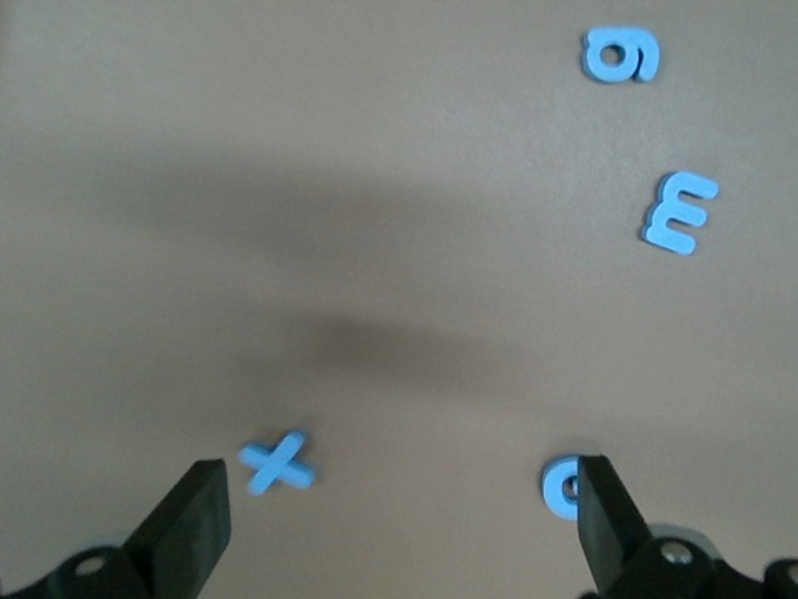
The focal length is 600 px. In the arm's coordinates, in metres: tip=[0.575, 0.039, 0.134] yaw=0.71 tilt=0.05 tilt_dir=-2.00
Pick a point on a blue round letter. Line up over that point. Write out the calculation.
Blue round letter: pixel (562, 486)
Where the gripper would land: (431, 333)
Offset right in the image ≈ 0.066 m
Offset up in the image ≈ -0.080 m
Image right, in the arm's axes = (cos(yaw), sin(yaw)) = (cos(0.71), sin(0.71)) = (0.758, 0.652)
Image up, in the arm's axes = (-sin(yaw), cos(yaw)) = (-0.652, 0.758)
Move = offset right × image right + offset up × image up = 0.066 × (0.758, 0.652) + (-0.080) × (-0.652, 0.758) = (0.102, -0.018) m
New position = tip + move = (0.575, 0.039) + (0.102, -0.018) = (0.677, 0.021) m
Length of the move = √(0.102² + (-0.018)²) = 0.104 m
Already lined up (within 0.02 m)? 0.104 ≥ 0.02, so no
